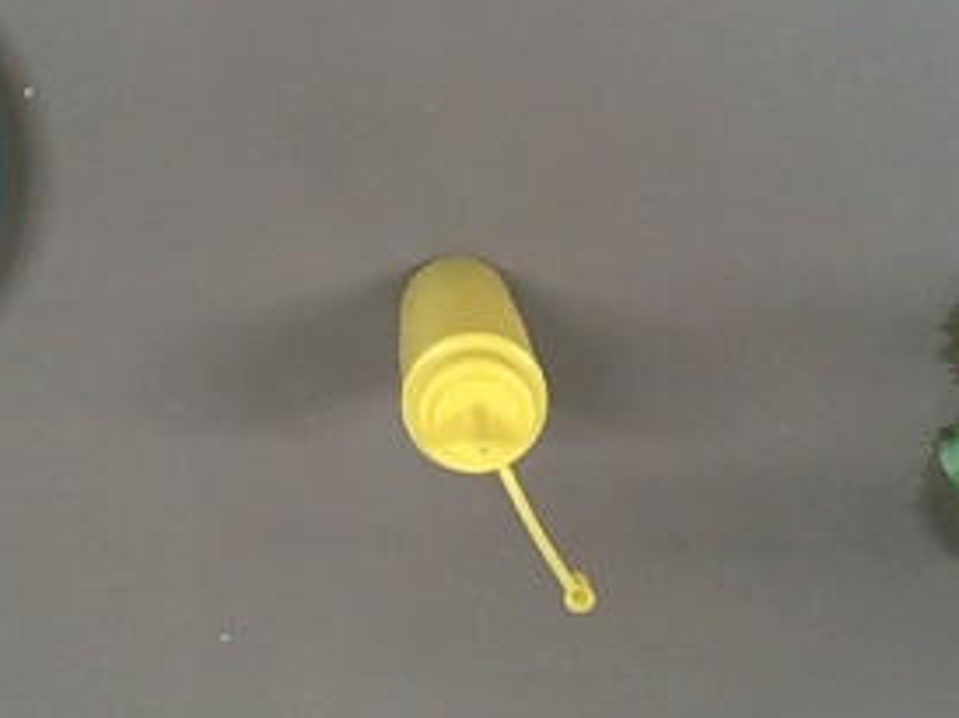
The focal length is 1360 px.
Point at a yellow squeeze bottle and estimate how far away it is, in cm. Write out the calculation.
Location: (477, 401)
Edges: (429, 454), (542, 429)
Size in pixels = √((542 - 429)² + (454 - 429)²) = 116 px
Real size ≈ 3.7 cm
Distance from the camera = focal length · real size / size in pixels = 1360 · 3.7 / 116 = 43.4 cm
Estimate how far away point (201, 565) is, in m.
0.604
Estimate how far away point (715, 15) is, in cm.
54.9
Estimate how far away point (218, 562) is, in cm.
60.4
